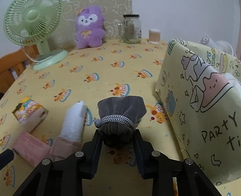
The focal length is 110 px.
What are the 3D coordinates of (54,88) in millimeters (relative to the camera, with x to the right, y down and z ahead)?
(-155, -24, 231)

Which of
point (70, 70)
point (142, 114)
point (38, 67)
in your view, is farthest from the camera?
point (38, 67)

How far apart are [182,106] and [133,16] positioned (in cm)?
45.8

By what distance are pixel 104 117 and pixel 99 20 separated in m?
0.481

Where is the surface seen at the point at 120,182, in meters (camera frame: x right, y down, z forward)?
(0.001, 0.088, 0.093)

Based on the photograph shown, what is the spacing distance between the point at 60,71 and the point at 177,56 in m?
0.312

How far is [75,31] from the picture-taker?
489 millimetres

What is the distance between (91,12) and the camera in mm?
398

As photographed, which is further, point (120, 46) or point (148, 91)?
point (120, 46)

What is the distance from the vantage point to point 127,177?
0.097 meters

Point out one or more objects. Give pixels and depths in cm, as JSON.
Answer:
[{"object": "grey velvet drawstring pouch", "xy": [121, 114], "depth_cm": 10.6}, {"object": "yellow tablecloth", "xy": [99, 70], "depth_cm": 27.6}]

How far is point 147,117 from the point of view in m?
0.158

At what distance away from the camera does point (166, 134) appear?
13.4cm

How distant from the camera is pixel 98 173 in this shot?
10.0 cm

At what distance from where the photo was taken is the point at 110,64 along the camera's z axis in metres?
0.299

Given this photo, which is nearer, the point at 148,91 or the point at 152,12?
the point at 148,91

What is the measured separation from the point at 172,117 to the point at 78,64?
30.1cm

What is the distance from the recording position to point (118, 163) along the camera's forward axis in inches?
4.36
